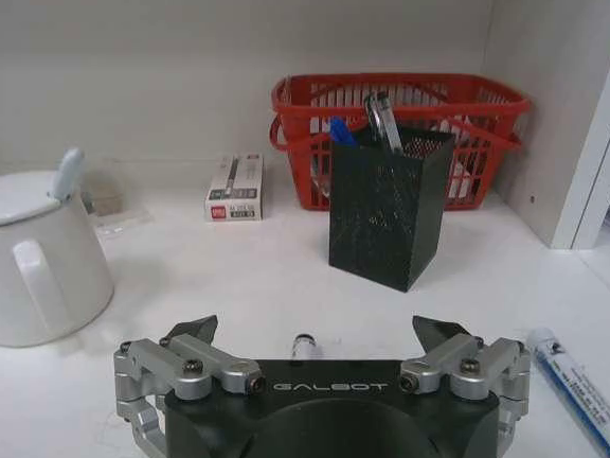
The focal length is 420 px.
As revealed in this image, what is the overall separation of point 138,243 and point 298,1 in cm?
33.8

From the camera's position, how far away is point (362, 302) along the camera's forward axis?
0.316 metres

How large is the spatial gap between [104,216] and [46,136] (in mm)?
238

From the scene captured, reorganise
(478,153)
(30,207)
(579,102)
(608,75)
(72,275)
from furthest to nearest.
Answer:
1. (478,153)
2. (579,102)
3. (608,75)
4. (72,275)
5. (30,207)

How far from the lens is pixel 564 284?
33.3cm

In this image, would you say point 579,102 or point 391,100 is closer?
point 579,102

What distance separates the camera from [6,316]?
259 mm

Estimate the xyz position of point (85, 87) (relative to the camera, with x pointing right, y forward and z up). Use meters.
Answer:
(-0.293, 0.541, 0.188)

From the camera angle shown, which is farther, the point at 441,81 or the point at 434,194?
the point at 441,81

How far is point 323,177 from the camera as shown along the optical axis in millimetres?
423

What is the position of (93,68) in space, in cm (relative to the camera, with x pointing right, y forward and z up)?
(-27.6, 53.0, 20.9)

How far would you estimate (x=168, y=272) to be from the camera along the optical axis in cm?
35.2

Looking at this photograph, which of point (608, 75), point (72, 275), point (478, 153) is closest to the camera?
point (72, 275)

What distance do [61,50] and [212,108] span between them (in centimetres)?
20.1

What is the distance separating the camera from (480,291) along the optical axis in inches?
12.88

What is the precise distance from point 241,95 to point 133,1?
0.167 meters

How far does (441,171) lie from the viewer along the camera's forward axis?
1.028 ft

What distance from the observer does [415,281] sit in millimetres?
339

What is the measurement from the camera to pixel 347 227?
331mm

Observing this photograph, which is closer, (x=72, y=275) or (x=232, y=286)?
(x=72, y=275)

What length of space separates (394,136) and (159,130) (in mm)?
361

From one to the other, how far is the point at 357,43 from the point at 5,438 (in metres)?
0.508

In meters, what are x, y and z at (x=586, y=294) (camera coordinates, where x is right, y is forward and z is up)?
(0.218, 0.322, -0.051)
